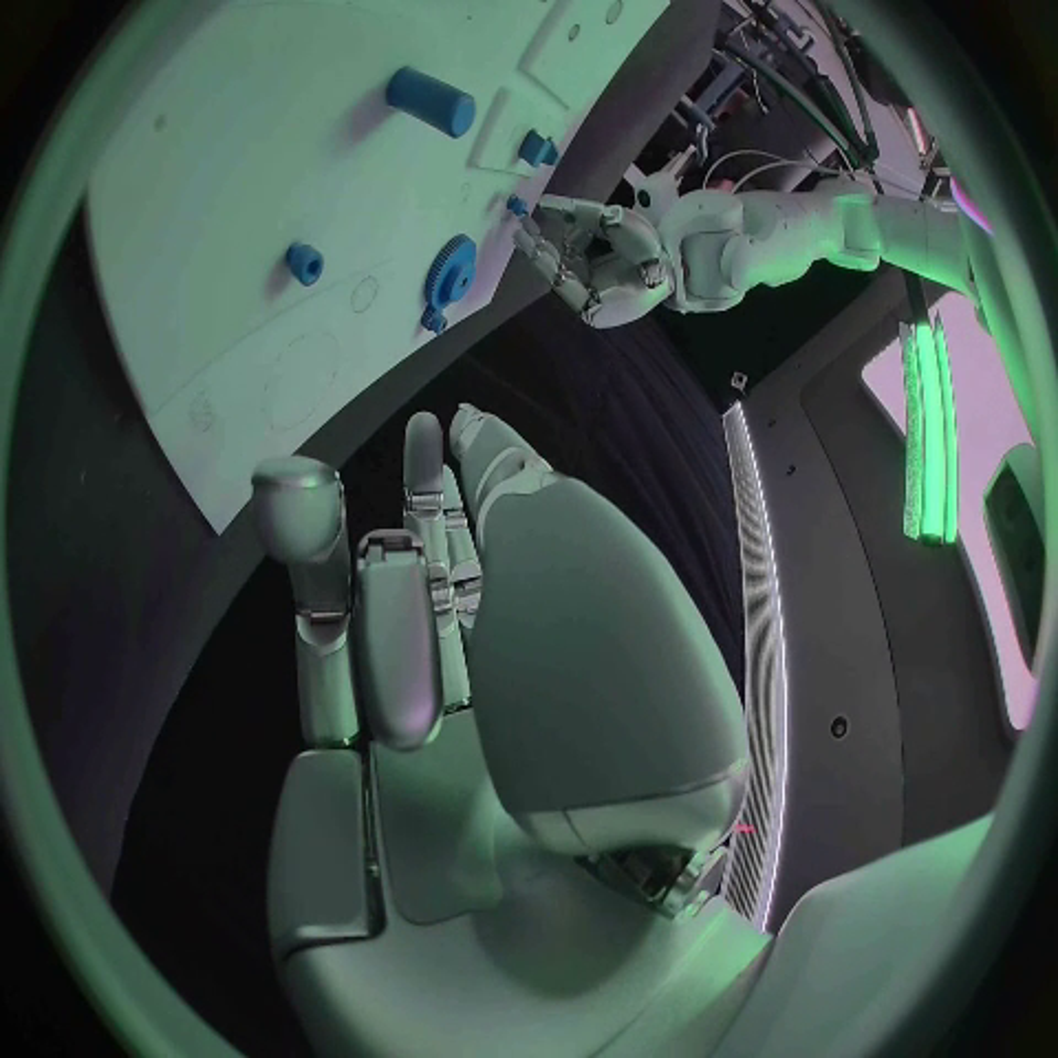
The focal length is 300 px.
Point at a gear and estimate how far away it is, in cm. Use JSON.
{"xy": [452, 270], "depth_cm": 21.4}
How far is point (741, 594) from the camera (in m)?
1.643
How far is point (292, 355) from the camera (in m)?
0.132
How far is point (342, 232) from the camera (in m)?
0.108
